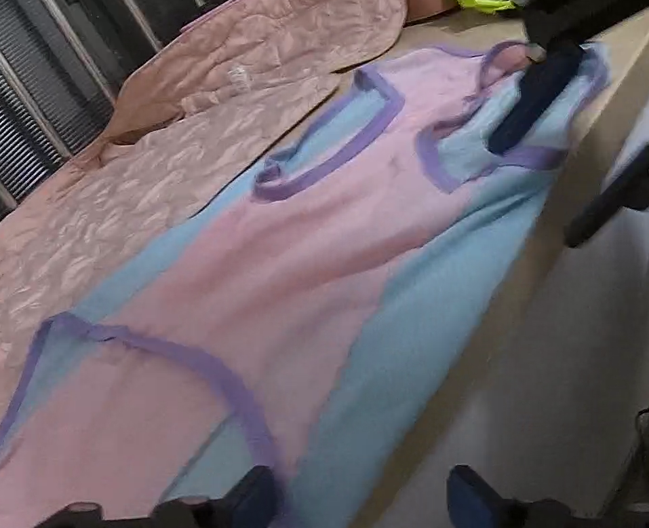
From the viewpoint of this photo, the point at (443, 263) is 8.2 inches away.
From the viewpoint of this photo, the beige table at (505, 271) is 7.8 inches away.
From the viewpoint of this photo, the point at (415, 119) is 13.3 inches away.
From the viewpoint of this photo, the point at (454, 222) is 8.9 inches away.
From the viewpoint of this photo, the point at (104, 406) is 10.2 inches away.
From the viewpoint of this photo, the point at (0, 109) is 29.6 inches away.
